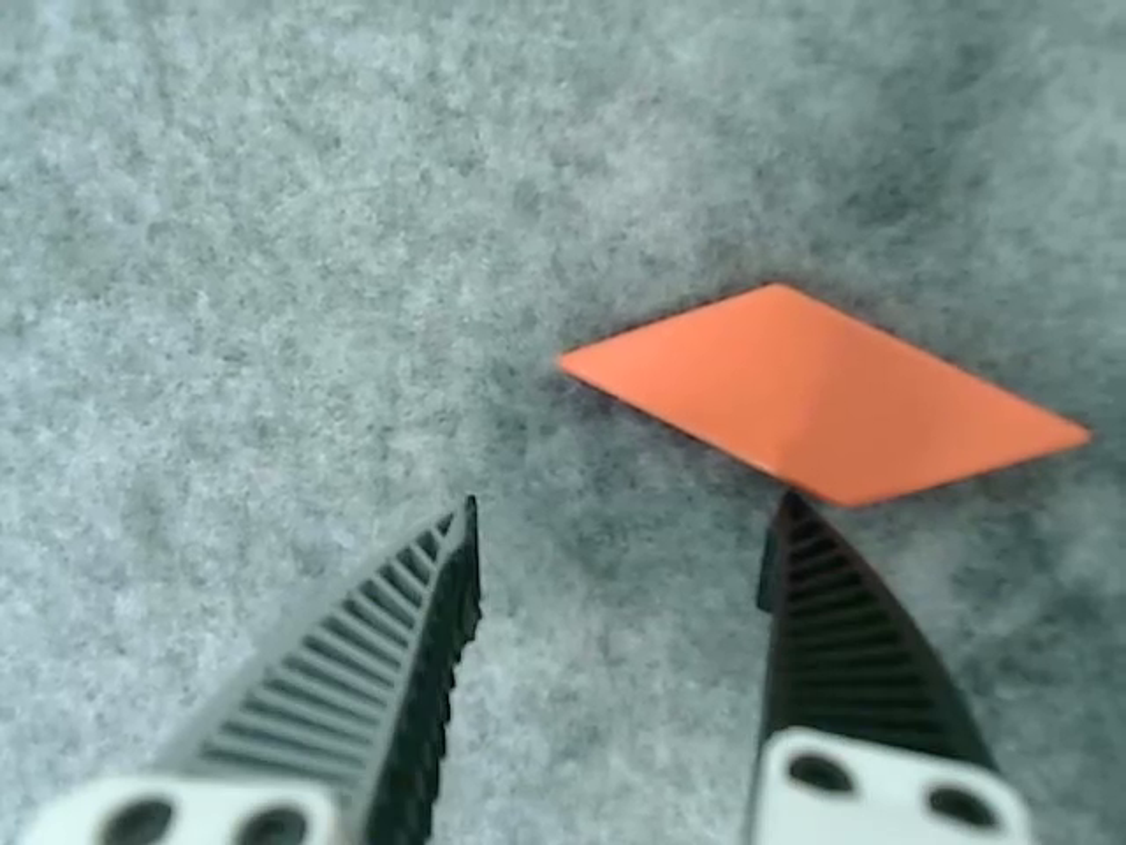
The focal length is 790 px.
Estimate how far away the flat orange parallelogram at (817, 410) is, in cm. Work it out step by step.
Actual span ≈ 2.6 cm
Edge pixels: (784, 482), (860, 321)
Span in pixels = √((860 - 784)² + (482 - 321)²) = 178 px
Distance = focal length · actual span / span in pixels = 790 · 2.6 / 178 = 11.5 cm
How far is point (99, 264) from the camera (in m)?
0.134
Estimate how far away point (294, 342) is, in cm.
13.2
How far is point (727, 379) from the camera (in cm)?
11.8
